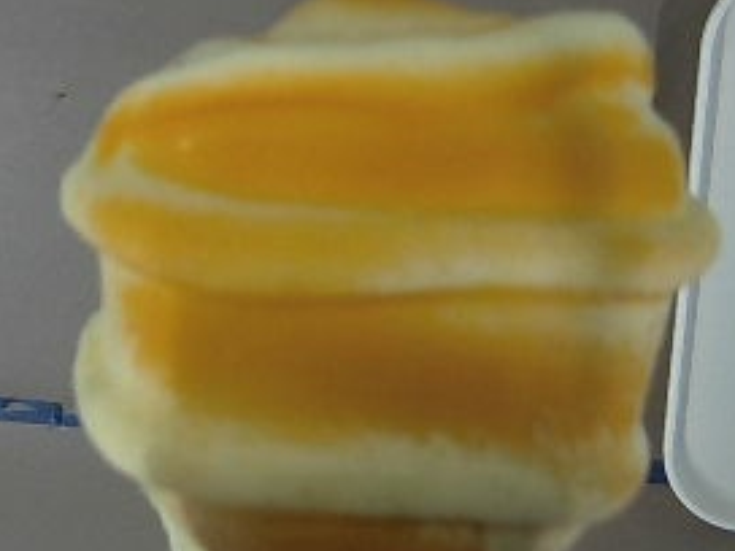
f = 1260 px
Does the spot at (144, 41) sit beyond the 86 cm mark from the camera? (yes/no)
no

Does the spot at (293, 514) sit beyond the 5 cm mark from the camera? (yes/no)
yes

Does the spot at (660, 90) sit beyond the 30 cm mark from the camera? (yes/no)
yes

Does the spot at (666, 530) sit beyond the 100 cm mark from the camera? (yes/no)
no

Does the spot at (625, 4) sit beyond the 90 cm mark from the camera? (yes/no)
no

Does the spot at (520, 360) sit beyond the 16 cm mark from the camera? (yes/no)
no

